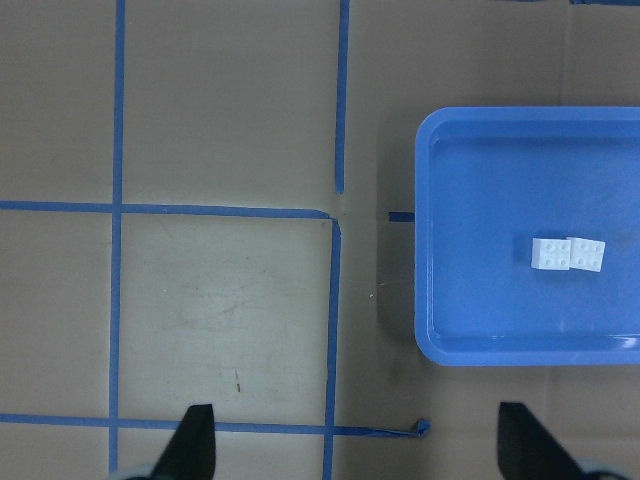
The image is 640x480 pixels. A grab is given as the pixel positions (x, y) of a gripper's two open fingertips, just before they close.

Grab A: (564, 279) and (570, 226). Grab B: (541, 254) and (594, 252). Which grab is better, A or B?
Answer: A

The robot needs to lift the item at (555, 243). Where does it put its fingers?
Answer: [[562, 277], [566, 227]]

